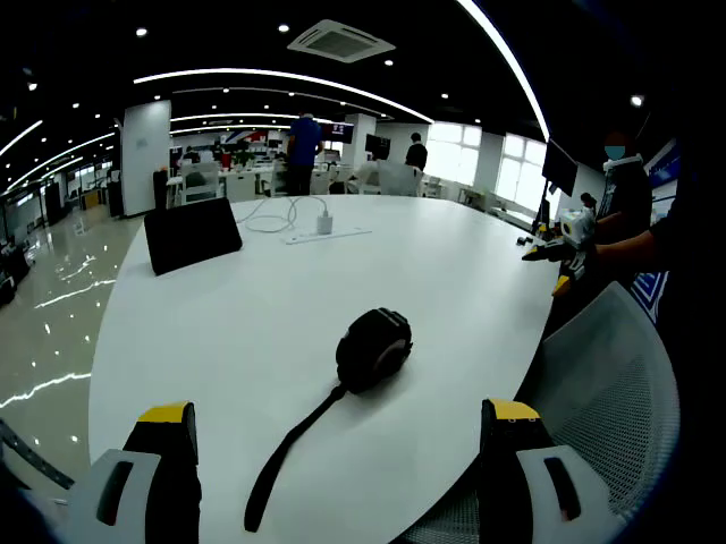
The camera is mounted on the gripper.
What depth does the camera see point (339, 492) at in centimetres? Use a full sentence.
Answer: The z-distance from the camera to point (339, 492) is 15.4 cm.
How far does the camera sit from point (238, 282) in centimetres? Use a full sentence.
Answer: Along the camera's viewing axis, point (238, 282) is 41.3 cm out.
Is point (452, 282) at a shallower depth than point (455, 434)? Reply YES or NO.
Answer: NO
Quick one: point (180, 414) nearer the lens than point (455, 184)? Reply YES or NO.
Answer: YES
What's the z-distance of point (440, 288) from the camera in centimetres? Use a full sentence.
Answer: The image puts point (440, 288) at a depth of 48.5 cm.
